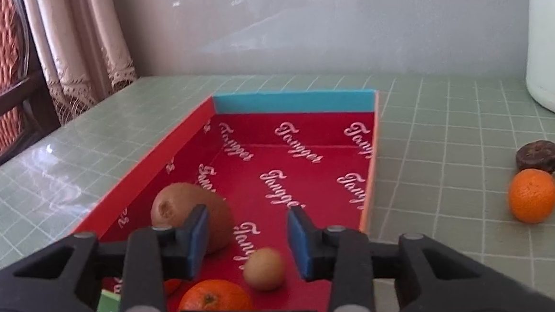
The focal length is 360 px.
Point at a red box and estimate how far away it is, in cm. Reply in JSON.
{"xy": [271, 152], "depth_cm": 33.9}
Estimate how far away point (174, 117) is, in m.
0.476
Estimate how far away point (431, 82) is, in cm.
40.6
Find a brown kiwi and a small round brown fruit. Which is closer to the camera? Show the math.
Brown kiwi: at (175, 200), depth ≈ 21.3 cm
Small round brown fruit: at (263, 269), depth ≈ 19.1 cm
Comparison: 19.1 < 21.3
Answer: small round brown fruit
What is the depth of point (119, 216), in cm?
24.0
